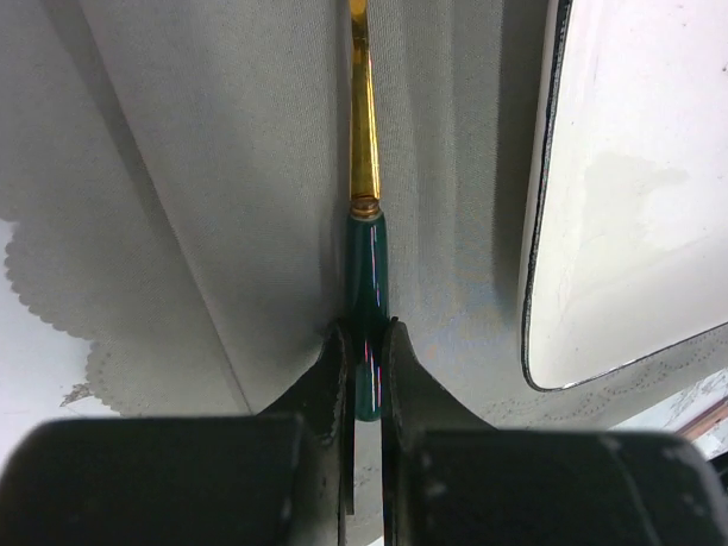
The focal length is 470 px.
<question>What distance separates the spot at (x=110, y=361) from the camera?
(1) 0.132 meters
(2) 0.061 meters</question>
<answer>1</answer>
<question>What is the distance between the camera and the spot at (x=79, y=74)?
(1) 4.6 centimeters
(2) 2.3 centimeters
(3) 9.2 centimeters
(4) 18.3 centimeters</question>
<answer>3</answer>
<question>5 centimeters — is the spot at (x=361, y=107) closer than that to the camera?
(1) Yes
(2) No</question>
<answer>2</answer>
